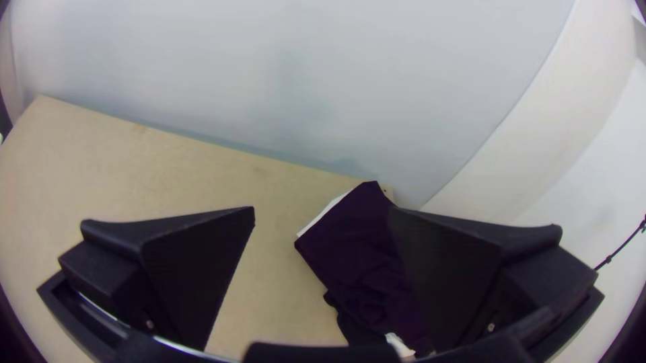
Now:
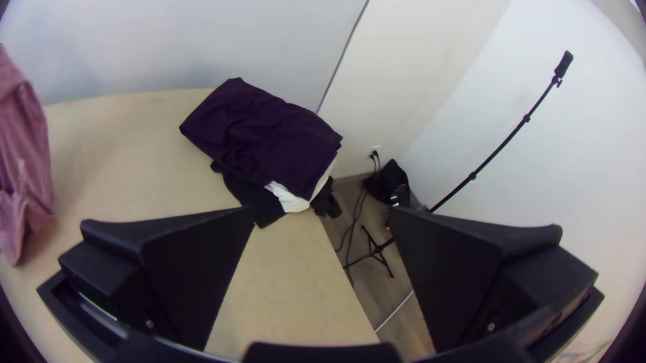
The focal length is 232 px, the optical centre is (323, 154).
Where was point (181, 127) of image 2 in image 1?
[297, 243]
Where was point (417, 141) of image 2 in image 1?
hidden
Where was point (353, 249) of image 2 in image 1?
hidden
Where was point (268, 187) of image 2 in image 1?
[386, 335]
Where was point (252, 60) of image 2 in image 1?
[383, 146]
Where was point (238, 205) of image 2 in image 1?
[345, 344]
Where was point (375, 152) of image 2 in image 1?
hidden
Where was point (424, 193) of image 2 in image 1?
hidden
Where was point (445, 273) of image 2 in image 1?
on the gripper
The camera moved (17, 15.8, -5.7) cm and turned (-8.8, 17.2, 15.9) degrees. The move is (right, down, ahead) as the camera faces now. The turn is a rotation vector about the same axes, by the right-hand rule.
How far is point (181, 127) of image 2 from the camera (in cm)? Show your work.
Same point in image 1: (297, 243)
Lens distortion: too large to triangulate
Depth by eye ≈ 38.8 cm
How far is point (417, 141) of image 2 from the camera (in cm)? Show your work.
Same point in image 1: hidden, so can't triangulate
Depth by eye ≈ 164.0 cm
